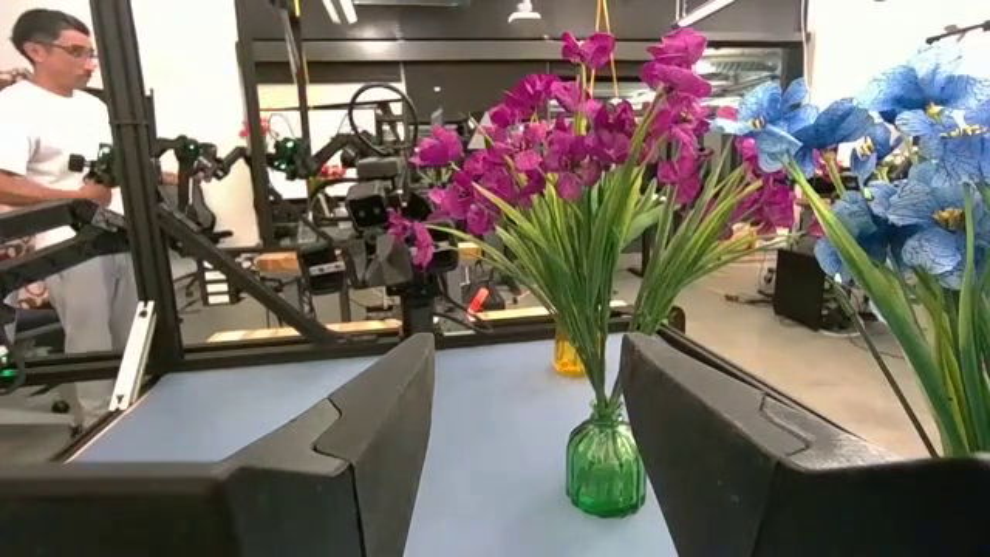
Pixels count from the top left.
<question>Along the direction of approach, how far does the green vase lie ahead of the tips in centimetres?</question>
<answer>Approx. 20.3 cm</answer>
<question>Calculate the tool-frame translation, excluding approach, that aligns the gripper with the green vase. In centimetres, please.</question>
<answer>Right 7.5 cm / down 21.6 cm</answer>
